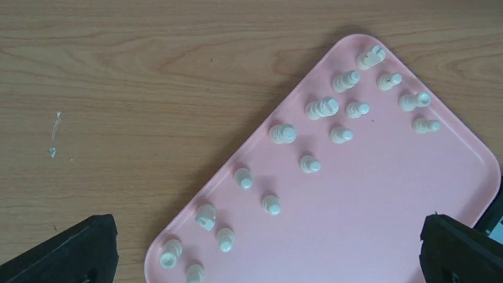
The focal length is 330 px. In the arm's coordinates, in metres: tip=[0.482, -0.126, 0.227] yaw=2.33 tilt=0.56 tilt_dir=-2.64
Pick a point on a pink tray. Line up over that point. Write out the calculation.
Pink tray: pixel (338, 252)
Going straight down, the gripper lands at: (235, 182)
Offset right in the image: about 0.099 m
Offset up in the image: about -0.069 m
Image right, in the arm's axes = (cos(yaw), sin(yaw)) = (cos(2.33), sin(2.33)) = (-0.688, 0.725)
Image up, in the arm's axes = (-sin(yaw), cos(yaw)) = (-0.725, -0.688)
Move = offset right * image right + offset up * image up = 0.099 * (-0.688, 0.725) + (-0.069) * (-0.725, -0.688) = (-0.018, 0.119) m
Target = tip + move = (0.482, -0.126) + (-0.018, 0.119) = (0.464, -0.007) m
Distance to move = sqrt((-0.018)^2 + 0.119^2) = 0.120 m
Lined up before moving (within 0.02 m)? 0.120 >= 0.02, so no
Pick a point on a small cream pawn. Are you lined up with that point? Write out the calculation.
Small cream pawn: pixel (420, 125)
Going straight down, the gripper lands at: (235, 182)
Offset right in the image: about 0.186 m
Offset up in the image: about 0.051 m
Image right, in the arm's axes = (cos(yaw), sin(yaw)) = (cos(2.33), sin(2.33)) = (-0.688, 0.725)
Image up, in the arm's axes = (-sin(yaw), cos(yaw)) = (-0.725, -0.688)
Move = offset right * image right + offset up * image up = 0.186 * (-0.688, 0.725) + 0.051 * (-0.725, -0.688) = (-0.165, 0.100) m
Target = tip + move = (0.482, -0.126) + (-0.165, 0.100) = (0.317, -0.026) m
Distance to move = sqrt((-0.165)^2 + 0.100^2) = 0.193 m
Lined up (within 0.02 m)? 0.193 >= 0.02, so no
